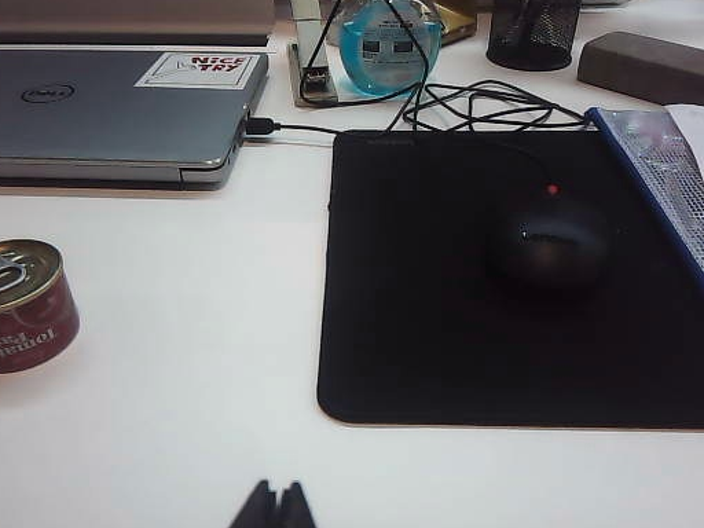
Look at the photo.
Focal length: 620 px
the dark mouse at (552, 244) forward offset from fingertips along the gripper's pointing direction:
22 cm
the dark mouse at (552, 244) L/R of the gripper:
right
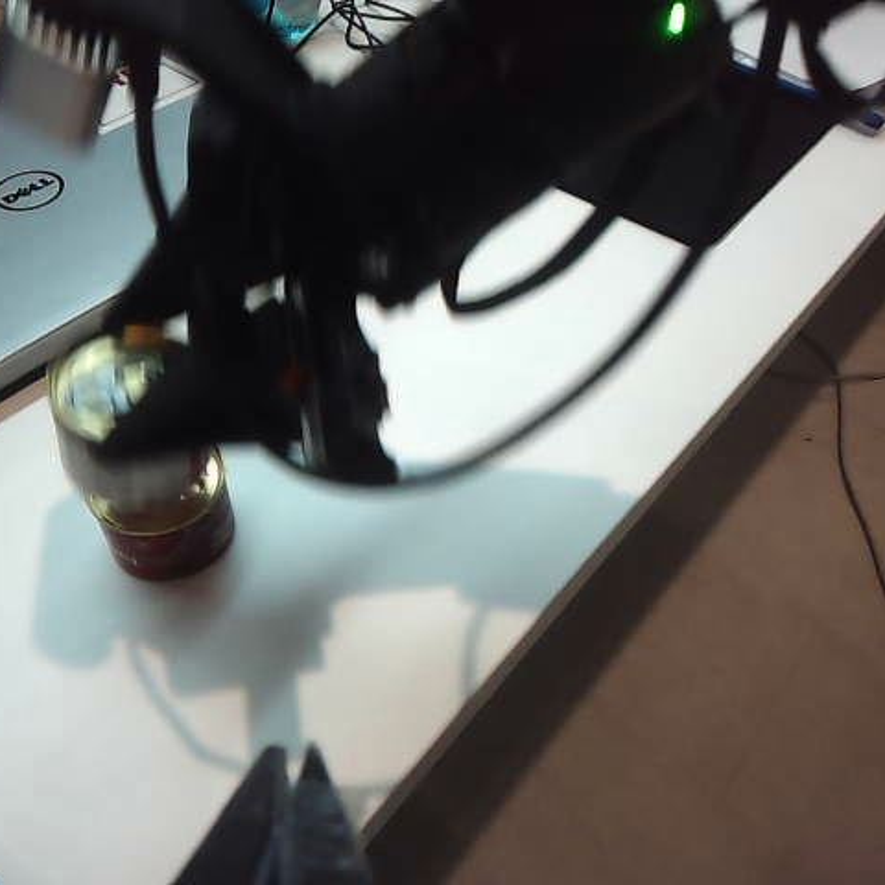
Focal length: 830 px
the held can at (109, 391) forward offset from fingertips along the gripper's pointing direction:
18 cm
the standing can at (170, 531) L/R of the gripper:
left
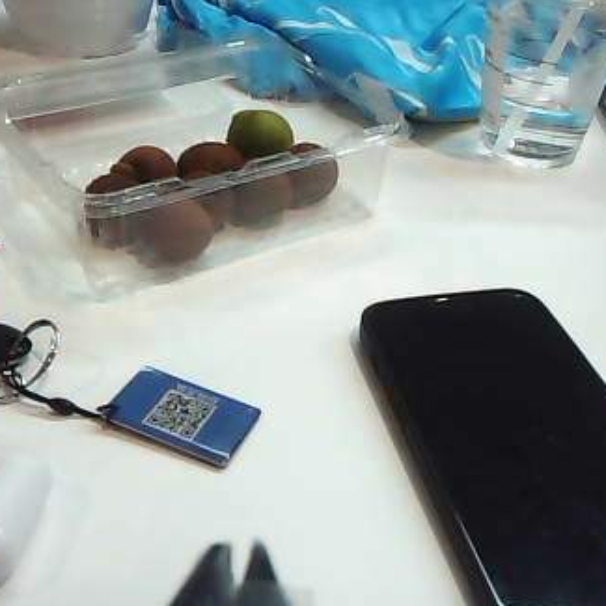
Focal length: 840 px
the blue tag forward offset from fingertips along the gripper's pointing direction:
17 cm
the straw L/R of the gripper:
right
